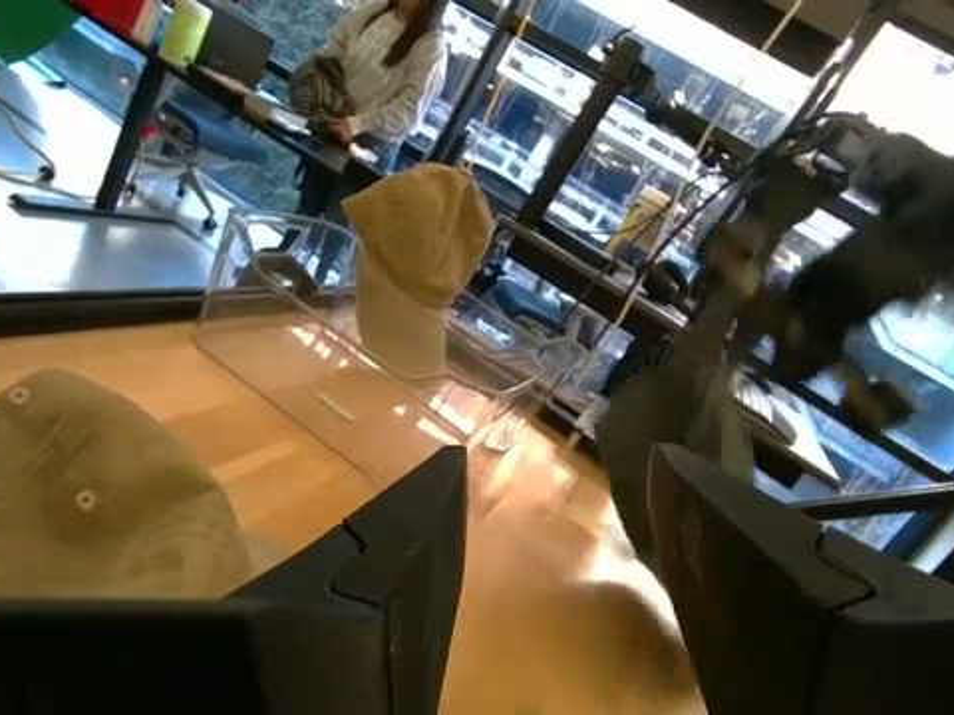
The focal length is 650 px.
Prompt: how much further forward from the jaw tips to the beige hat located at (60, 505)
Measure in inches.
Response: about 5.0 in

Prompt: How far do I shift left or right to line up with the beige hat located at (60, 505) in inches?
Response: 7.3 in to the left

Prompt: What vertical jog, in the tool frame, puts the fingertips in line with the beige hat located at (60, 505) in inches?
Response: 3.5 in down

